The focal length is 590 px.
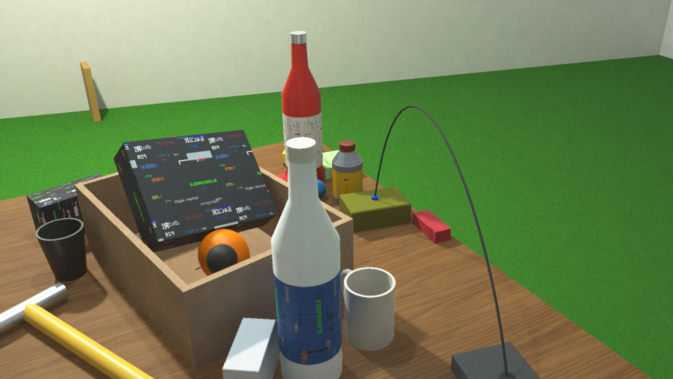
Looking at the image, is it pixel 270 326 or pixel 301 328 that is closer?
pixel 301 328

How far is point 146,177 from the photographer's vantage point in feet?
2.747

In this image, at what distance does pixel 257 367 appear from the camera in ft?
2.143

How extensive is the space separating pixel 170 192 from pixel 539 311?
54.8 centimetres

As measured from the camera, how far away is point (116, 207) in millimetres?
994

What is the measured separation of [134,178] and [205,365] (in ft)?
0.915

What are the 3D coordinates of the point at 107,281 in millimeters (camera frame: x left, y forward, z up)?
(352, 912, -142)

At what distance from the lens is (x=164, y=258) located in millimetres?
962

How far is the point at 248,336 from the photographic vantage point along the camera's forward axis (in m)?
0.699

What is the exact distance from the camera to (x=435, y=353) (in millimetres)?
755

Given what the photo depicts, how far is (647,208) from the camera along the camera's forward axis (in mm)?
2500

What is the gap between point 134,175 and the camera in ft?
2.727

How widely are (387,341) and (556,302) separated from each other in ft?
4.453

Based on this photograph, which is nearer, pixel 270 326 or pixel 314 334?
pixel 314 334

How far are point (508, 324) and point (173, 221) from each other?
0.483 metres

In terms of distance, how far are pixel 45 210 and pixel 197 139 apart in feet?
0.975

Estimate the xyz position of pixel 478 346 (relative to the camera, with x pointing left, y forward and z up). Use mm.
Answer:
(-184, 766, -203)

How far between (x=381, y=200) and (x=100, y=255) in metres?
0.478

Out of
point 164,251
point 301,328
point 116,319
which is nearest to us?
point 301,328

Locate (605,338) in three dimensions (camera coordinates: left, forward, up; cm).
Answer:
(-81.0, 178.4, -44.7)

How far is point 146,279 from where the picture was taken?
0.783m

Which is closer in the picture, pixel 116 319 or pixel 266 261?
pixel 266 261

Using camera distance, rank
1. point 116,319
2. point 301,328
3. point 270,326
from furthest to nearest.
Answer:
1. point 116,319
2. point 270,326
3. point 301,328
